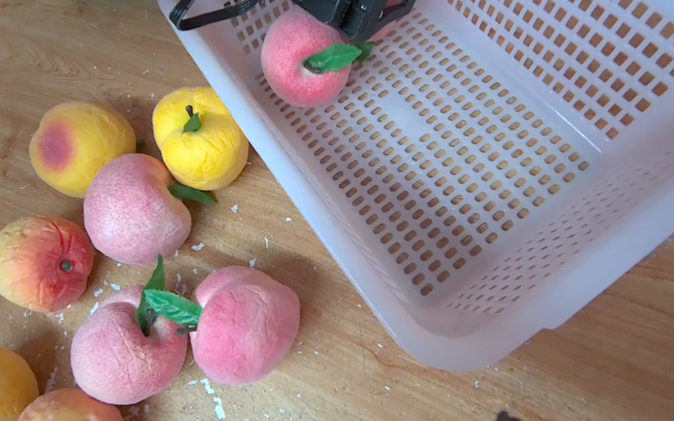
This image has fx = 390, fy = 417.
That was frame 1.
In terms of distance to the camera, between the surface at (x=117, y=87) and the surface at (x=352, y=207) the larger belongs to the surface at (x=117, y=87).
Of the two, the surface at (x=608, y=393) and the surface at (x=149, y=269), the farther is the surface at (x=149, y=269).
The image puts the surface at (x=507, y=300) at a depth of 8 inches.
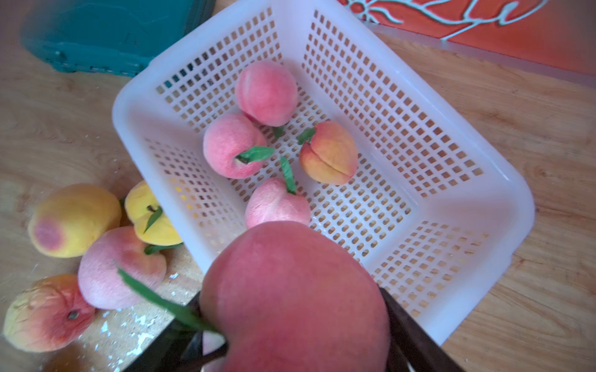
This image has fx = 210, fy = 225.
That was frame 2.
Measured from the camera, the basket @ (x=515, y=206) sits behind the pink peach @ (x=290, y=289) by 5 inches.
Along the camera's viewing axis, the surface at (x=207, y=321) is 3 inches out.
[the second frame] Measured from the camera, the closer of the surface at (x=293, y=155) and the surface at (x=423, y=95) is the surface at (x=423, y=95).
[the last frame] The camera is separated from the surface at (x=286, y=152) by 12 inches.
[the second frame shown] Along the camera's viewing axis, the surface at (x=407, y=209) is 11 inches out.
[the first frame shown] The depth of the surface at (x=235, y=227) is 13 inches.
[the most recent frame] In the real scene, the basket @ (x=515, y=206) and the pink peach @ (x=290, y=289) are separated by 9 inches, point to point.
